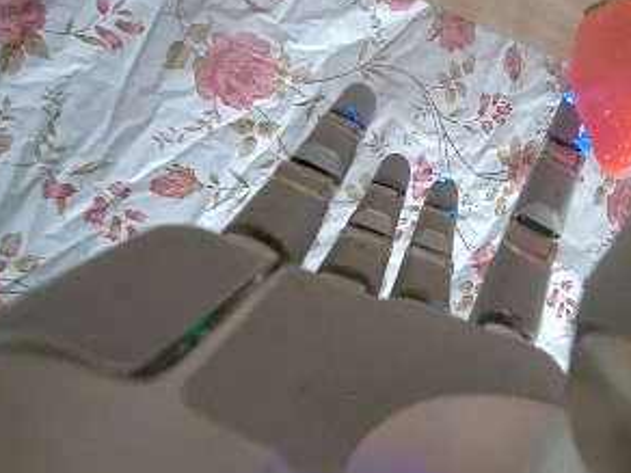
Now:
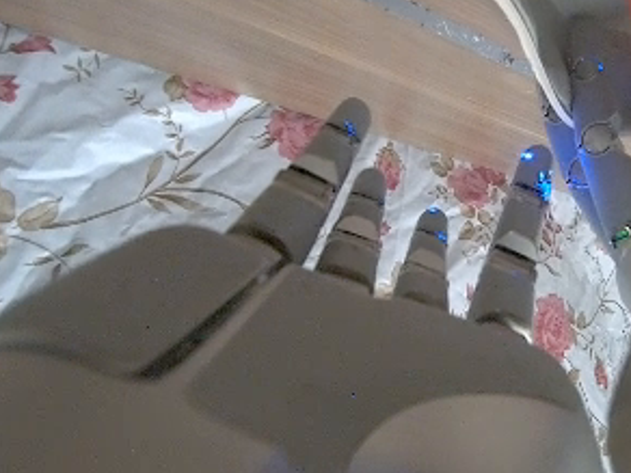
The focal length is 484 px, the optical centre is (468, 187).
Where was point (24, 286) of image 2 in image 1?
[293, 119]
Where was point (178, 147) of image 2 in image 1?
[377, 36]
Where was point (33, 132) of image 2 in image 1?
[300, 18]
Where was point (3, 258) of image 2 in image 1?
[283, 98]
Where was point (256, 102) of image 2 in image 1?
[426, 5]
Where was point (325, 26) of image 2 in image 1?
out of view
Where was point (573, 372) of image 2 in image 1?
out of view
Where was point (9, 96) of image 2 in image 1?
out of view
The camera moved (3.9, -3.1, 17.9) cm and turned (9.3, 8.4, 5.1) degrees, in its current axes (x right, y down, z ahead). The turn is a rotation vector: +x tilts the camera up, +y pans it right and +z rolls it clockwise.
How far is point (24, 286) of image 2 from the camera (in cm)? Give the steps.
Same point in image 1: (293, 119)
Lens distortion: small, but non-square pixels can throw off triangulation
Depth by eye ≈ 35.8 cm
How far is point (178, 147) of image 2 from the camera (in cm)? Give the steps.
Same point in image 1: (377, 36)
Lens distortion: small, but non-square pixels can throw off triangulation
Depth by eye ≈ 41.3 cm
